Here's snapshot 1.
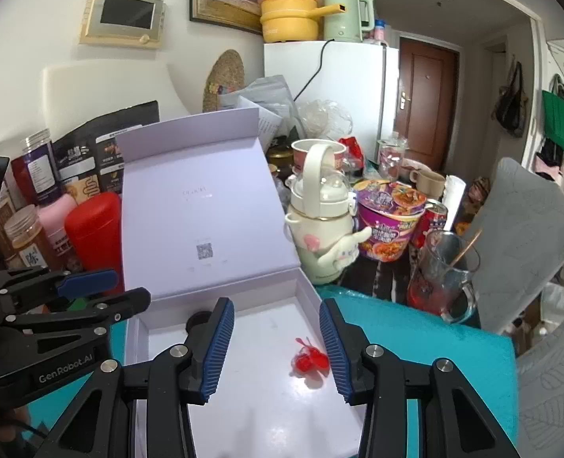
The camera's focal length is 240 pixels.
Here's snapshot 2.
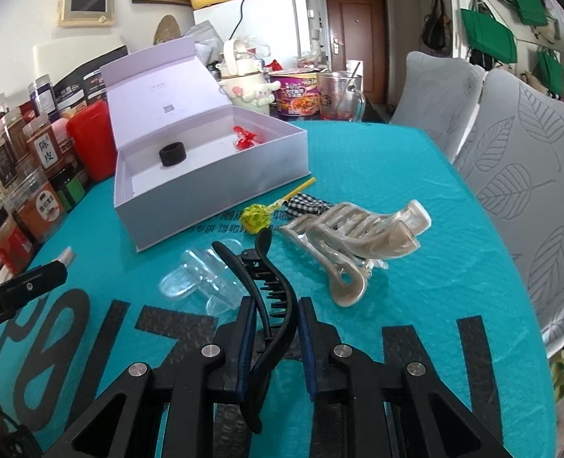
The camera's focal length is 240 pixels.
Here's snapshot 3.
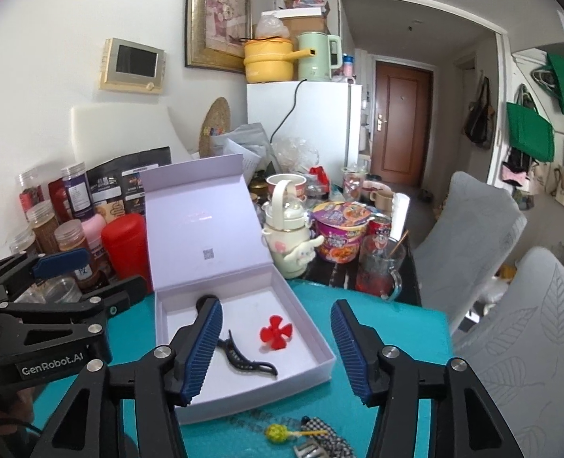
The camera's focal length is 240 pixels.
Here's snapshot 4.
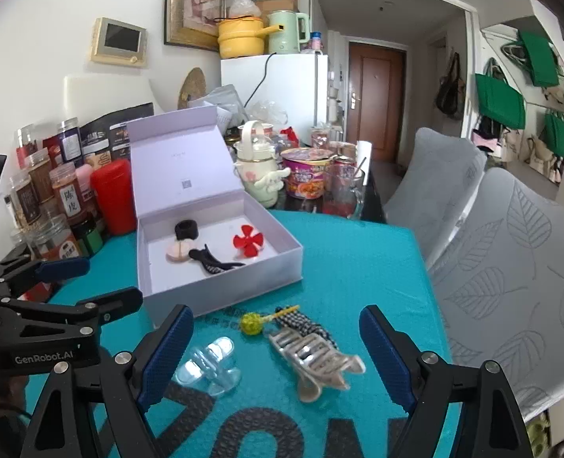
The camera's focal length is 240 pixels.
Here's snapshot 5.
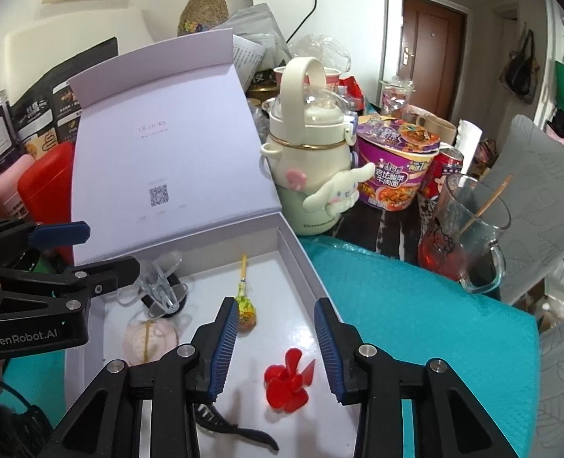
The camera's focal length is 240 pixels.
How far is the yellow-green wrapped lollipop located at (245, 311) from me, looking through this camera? about 19.1 cm
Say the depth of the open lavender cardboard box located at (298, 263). about 20.9 cm
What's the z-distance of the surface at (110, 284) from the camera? about 10.7 cm
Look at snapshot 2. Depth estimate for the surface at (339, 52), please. about 291.2 cm
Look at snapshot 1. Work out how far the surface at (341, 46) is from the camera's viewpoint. about 66.4 cm
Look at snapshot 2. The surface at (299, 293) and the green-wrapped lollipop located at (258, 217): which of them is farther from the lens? the green-wrapped lollipop located at (258, 217)
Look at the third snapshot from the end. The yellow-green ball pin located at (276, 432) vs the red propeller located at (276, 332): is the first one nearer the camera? yes
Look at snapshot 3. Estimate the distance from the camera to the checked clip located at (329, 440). about 19.4 cm
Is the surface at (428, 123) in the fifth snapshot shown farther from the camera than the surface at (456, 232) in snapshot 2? yes
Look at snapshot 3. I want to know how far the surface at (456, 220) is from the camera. about 68.0 cm
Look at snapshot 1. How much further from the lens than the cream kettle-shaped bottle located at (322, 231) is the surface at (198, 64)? about 29.2 cm
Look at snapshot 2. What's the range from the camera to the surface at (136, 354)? about 13.9 cm
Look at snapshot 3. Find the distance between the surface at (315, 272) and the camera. about 52.3 cm
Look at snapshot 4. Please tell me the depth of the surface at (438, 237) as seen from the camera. about 60.3 cm
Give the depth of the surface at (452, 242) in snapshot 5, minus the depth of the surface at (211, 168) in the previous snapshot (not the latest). -28.8 cm
